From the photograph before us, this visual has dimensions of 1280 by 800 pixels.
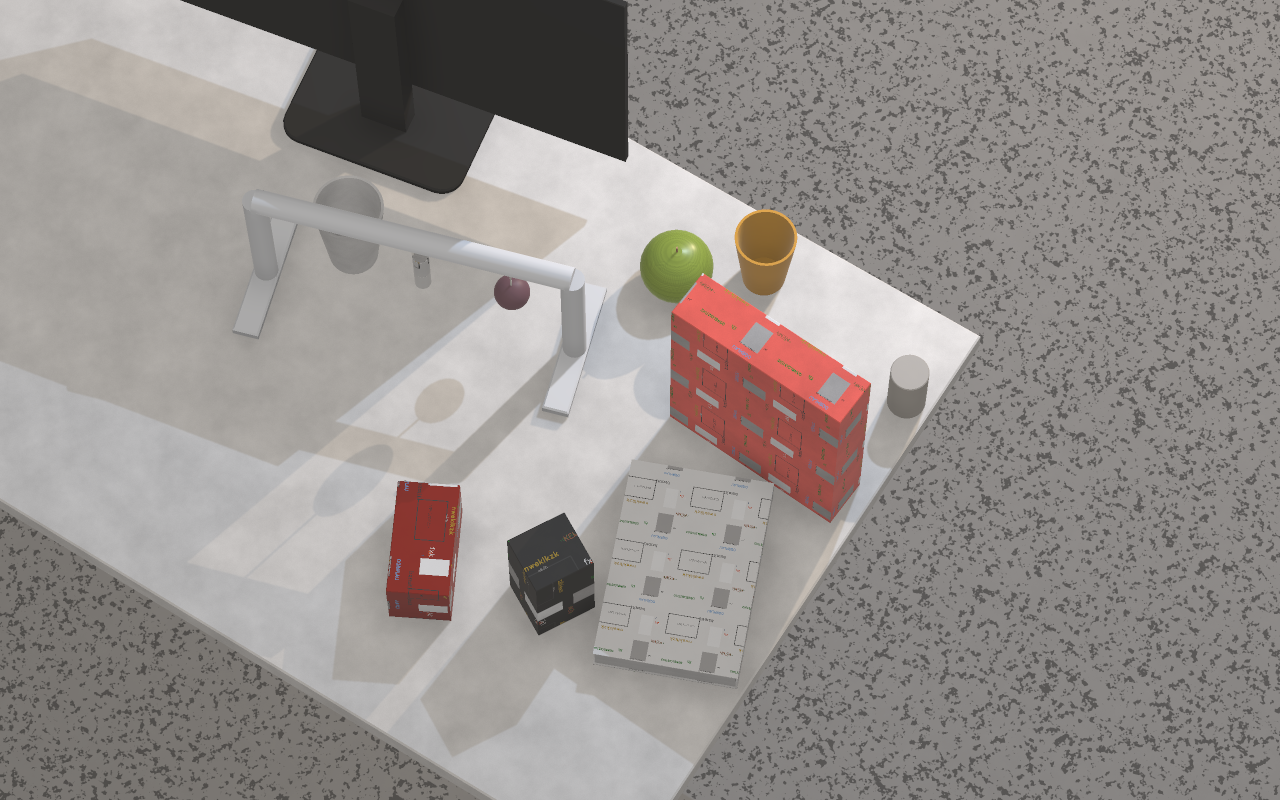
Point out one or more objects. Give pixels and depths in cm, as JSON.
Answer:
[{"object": "book", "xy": [683, 574], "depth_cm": 488.1}, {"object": "monitor", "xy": [448, 77], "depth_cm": 501.9}]

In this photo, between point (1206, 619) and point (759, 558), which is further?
point (1206, 619)

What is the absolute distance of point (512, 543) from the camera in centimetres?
479.1

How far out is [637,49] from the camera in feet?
19.633

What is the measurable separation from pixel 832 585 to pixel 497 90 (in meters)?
0.972

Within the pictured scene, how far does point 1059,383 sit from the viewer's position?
18.984 feet

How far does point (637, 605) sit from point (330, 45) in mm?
735

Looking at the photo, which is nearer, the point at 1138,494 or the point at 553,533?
the point at 553,533

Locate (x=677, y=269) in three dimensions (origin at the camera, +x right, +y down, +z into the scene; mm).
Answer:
(41, -144, 4986)

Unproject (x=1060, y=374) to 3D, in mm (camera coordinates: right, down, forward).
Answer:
(539, -33, 5791)

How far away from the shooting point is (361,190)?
194.32 inches

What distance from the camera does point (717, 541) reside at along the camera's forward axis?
16.066 ft

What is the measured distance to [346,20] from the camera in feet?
16.383

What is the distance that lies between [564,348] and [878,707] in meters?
0.840

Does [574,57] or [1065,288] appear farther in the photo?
[1065,288]

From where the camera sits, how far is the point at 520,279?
4.862 m

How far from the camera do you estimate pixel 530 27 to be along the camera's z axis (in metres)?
4.833

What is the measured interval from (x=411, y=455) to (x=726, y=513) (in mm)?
356
